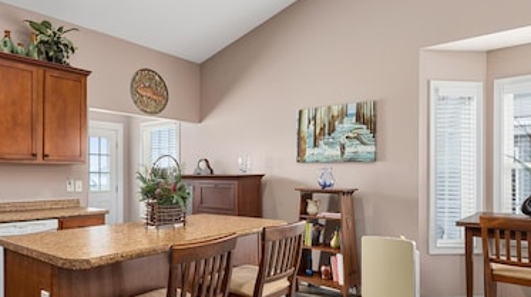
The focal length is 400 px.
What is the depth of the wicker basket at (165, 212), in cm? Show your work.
Edges: (145, 213), (186, 213)
Real span ~ 26.0 cm
Apparent span = 186 - 145 = 41 px
Distance from the camera = focal length * real span / apparent span = 400 * 26.0 / 41 = 253.7 cm
